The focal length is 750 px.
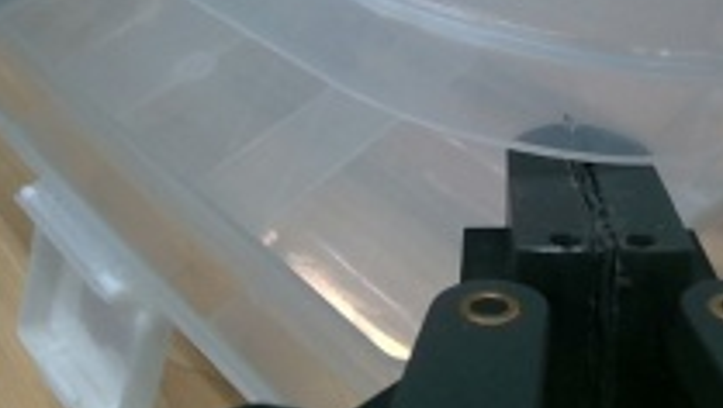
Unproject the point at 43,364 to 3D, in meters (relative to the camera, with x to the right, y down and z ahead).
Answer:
(-0.098, 0.050, 0.265)

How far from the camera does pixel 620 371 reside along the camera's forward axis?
0.267ft

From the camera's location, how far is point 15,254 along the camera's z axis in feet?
1.248

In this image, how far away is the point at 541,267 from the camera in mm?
82

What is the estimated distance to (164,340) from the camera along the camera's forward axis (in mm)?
228

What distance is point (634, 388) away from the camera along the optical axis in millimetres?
82

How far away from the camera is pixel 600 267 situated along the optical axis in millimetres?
81

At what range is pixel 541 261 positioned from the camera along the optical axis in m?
0.082

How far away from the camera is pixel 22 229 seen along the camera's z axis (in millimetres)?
390

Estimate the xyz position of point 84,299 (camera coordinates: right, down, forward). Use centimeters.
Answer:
(-8.3, 2.8, 25.6)

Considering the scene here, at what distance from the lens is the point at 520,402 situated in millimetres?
61
